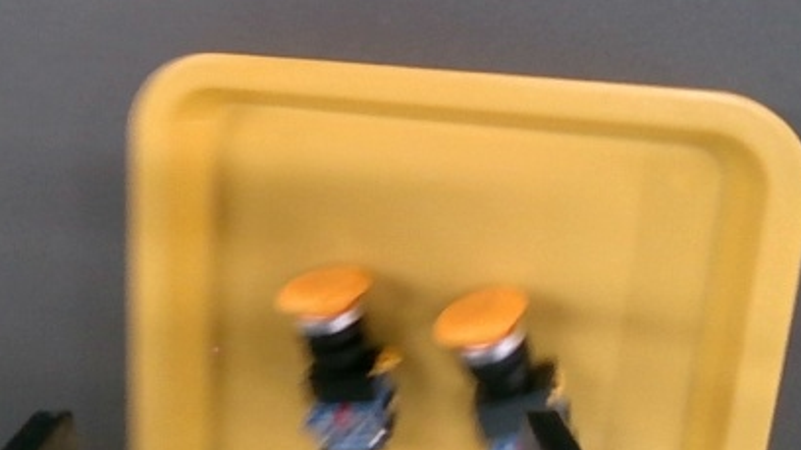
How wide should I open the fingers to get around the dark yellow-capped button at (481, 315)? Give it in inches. 1.5 inches
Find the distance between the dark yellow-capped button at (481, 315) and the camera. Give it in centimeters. 31.2 centimeters
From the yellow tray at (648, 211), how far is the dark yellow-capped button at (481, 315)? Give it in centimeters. 8.0 centimeters
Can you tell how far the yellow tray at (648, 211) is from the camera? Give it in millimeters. 308 millimeters
